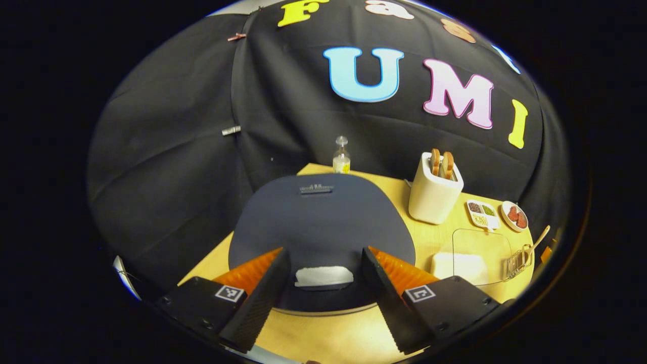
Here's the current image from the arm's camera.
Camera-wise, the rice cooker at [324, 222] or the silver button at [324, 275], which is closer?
The silver button.
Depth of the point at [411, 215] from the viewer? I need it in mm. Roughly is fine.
436 mm.
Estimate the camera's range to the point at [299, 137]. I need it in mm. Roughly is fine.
724 mm.
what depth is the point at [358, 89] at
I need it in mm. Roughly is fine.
527 mm.
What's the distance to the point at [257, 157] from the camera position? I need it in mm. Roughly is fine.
819 mm.
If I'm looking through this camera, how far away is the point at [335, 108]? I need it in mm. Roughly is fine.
601 mm.
